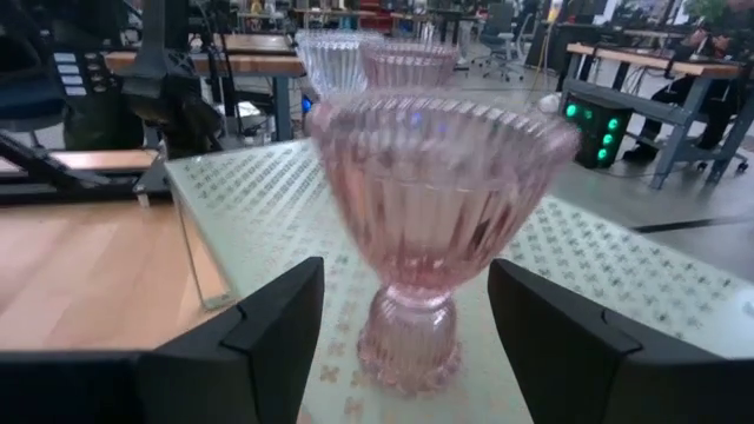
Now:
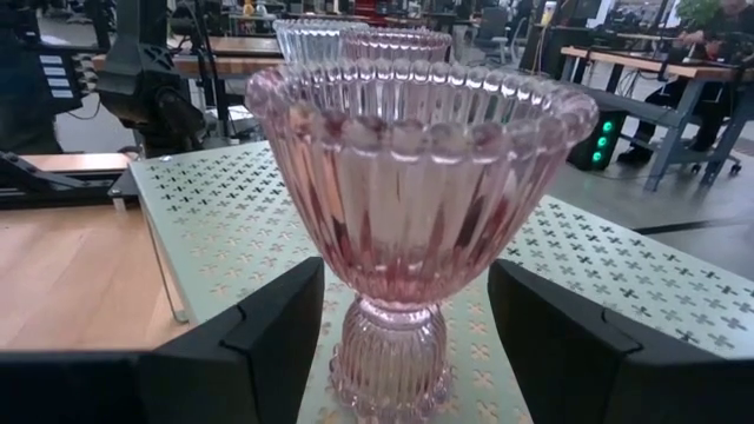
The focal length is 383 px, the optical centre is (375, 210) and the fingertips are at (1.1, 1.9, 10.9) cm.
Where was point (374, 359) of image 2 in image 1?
[397, 337]
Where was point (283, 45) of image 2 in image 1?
[305, 55]
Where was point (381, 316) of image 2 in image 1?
[404, 301]
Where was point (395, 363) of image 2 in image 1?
[415, 340]
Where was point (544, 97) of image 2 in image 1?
[537, 126]
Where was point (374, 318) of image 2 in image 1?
[398, 303]
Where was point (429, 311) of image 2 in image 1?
[445, 298]
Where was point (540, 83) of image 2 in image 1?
[535, 112]
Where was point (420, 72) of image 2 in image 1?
[434, 101]
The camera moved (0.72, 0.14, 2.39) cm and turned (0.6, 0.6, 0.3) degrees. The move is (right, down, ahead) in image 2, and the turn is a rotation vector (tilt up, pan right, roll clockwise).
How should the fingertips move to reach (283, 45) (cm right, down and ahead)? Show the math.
Match in image 1: (305, 55)
Lens distortion: small
Without the rotation = (305, 55) rotated by (-0.6, -0.6, -0.3) degrees = (300, 60)
Parallax in x = 300 - 283 = 17 px
Pixels from centre = 300 - 375 = -75 px
Depth = (focal length * move right - pixels from centre * move ahead) / parallax = (383 * 0.72 - (-75) * 2.39) / 17 = (275.76 - (-179.25)) / 17 = 455.01 / 17 = 26.8 cm
Right of the camera = (x - centre x) * depth / focal length = (283 - 375) * 26.8 / 383 = -6.4 cm
Down from the camera = (y - centre y) * depth / focal length = (45 - 210) * 26.8 / 383 = -11.5 cm
From the fingertips = (right, down, depth) - fingertips = (-6.4, -11.5, 26.8) - (1.1, 1.9, 10.9) = (-7.5, -13.4, 15.9) cm
Between the fingers? no
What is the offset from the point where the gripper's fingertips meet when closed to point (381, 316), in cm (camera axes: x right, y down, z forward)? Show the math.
Match in image 1: (404, 301)
Lens distortion: small
Without the rotation = (404, 301) rotated by (-0.6, -0.6, -0.3) degrees = (401, 305)
Parallax in x = 401 - 381 = 20 px
Pixels from centre = 401 - 375 = 26 px
Depth = (focal length * move right - pixels from centre * move ahead) / parallax = (383 * 0.72 - 26 * 2.39) / 20 = (275.76 - 62.14) / 20 = 213.62 / 20 = 10.7 cm
Right of the camera = (x - centre x) * depth / focal length = (381 - 375) * 10.7 / 383 = 0.2 cm
Down from the camera = (y - centre y) * depth / focal length = (316 - 210) * 10.7 / 383 = 3.0 cm
From the fingertips = (right, down, depth) - fingertips = (0.2, 3.0, 10.7) - (1.1, 1.9, 10.9) = (-0.9, 1.1, -0.2) cm
Between the fingers? yes
